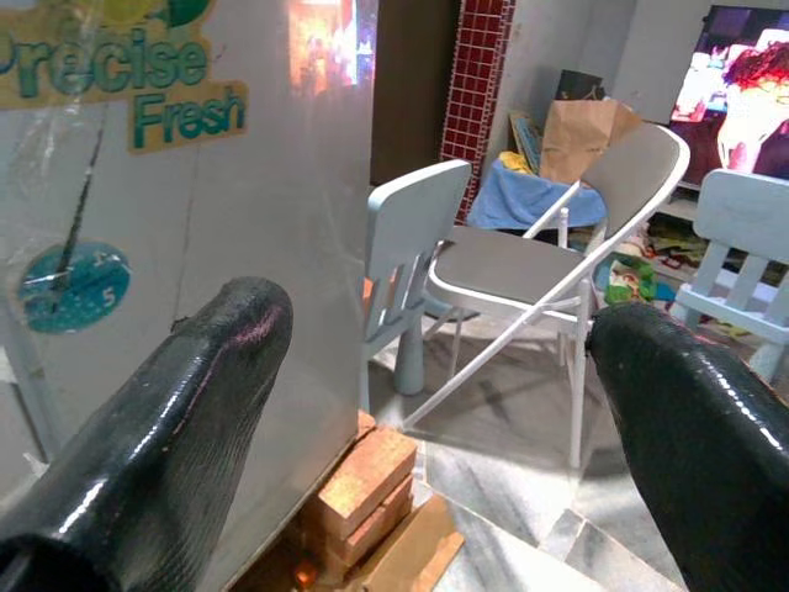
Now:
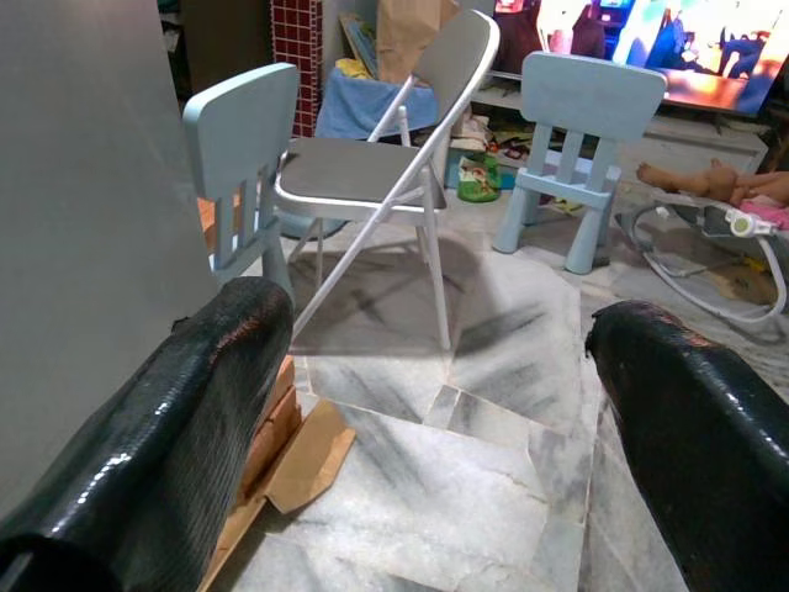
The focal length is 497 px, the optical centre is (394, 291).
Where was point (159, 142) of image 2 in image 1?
[347, 230]
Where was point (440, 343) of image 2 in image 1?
[568, 459]
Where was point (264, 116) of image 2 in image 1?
[433, 207]
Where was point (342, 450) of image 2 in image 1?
[447, 555]
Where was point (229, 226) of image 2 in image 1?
[381, 303]
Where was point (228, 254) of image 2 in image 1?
[374, 329]
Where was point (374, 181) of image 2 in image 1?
[527, 282]
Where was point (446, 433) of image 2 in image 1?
[564, 567]
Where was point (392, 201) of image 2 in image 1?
[545, 306]
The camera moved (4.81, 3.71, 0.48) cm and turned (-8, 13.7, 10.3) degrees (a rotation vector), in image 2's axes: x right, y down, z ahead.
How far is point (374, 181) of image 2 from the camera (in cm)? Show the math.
Match in image 1: (527, 282)
Lens distortion: small
Without the rotation = (527, 282) rotated by (8, -13.7, -10.3) degrees = (397, 201)
Parallax in x = 397 - 374 = 23 px
Pixels from centre = 397 - 394 = 3 px
Depth = (focal length * move right - pixels from centre * move ahead) / parallax = (497 * 4.81 - 3 * 0.48) / 23 = (2390.57 - 1.44) / 23 = 2389.13 / 23 = 103.9 cm
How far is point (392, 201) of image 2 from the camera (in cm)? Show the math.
Match in image 1: (545, 306)
Lens distortion: small
Without the rotation = (545, 306) rotated by (8, -13.7, -10.3) degrees = (417, 221)
Parallax in x = 417 - 392 = 25 px
Pixels from centre = 417 - 394 = 23 px
Depth = (focal length * move right - pixels from centre * move ahead) / parallax = (497 * 4.81 - 23 * 0.48) / 25 = (2390.57 - 11.04) / 25 = 2379.53 / 25 = 95.2 cm
